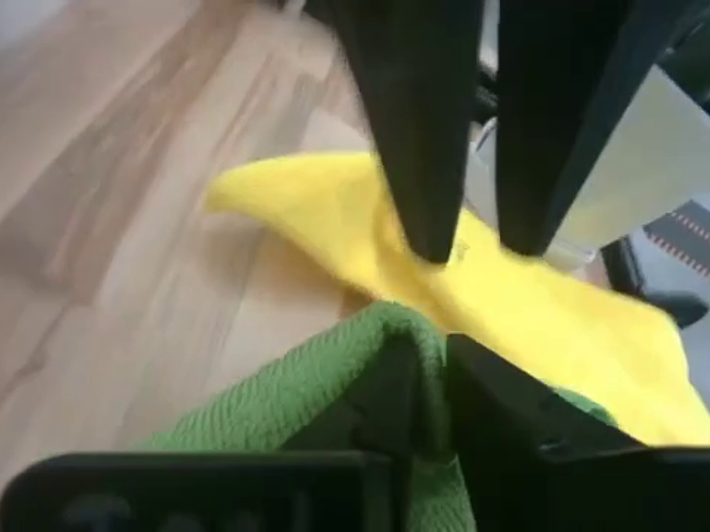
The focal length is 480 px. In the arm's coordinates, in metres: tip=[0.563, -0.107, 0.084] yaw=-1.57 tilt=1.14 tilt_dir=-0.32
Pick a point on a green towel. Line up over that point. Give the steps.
Green towel: pixel (379, 324)
Spot straight below the gripper: (266, 456)
Gap right in the image ~ -0.017 m (measured parallel to the ground, though from here the point appears right of the landing spot)
Gap up in the image ~ -0.001 m
Image right, in the arm's axes = (cos(yaw), sin(yaw)) = (cos(-1.57), sin(-1.57)) = (0.001, -1.000)
Image up, in the arm's axes = (-sin(yaw), cos(yaw)) = (1.000, 0.001)
Move = gap right * image right + gap up * image up = -0.017 * (0.001, -1.000) + (-0.001) * (1.000, 0.001) = (-0.001, 0.017) m
Goal = tip + move = (0.563, -0.107) + (-0.001, 0.017) = (0.562, -0.090) m
Distance to move = sqrt((-0.001)**2 + 0.017**2) = 0.017 m
Lined up already (within 0.02 m)? 0.017 < 0.02, so yes
